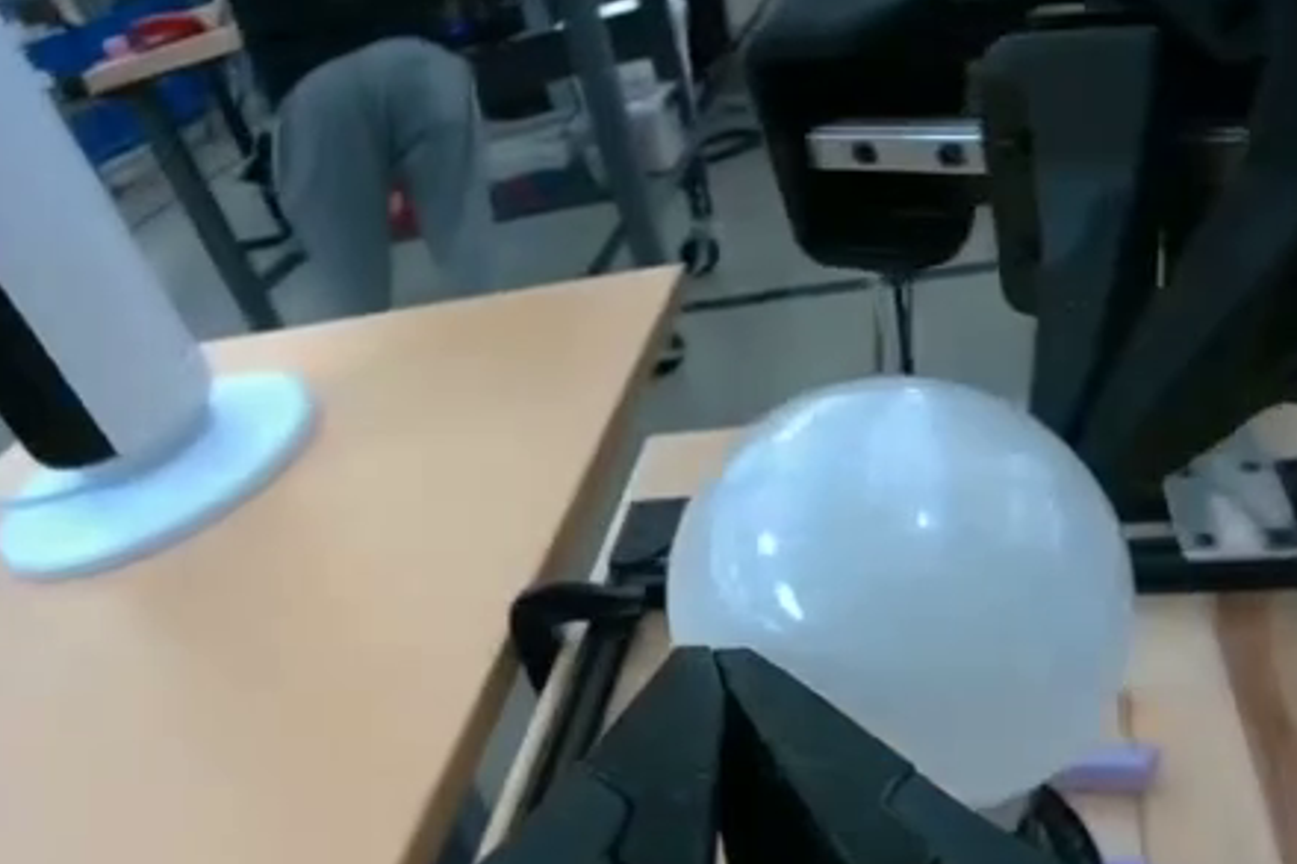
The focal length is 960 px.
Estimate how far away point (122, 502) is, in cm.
79.7
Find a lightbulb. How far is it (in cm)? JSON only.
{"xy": [900, 544], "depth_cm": 11.9}
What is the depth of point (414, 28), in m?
2.007
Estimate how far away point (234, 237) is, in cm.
253.2
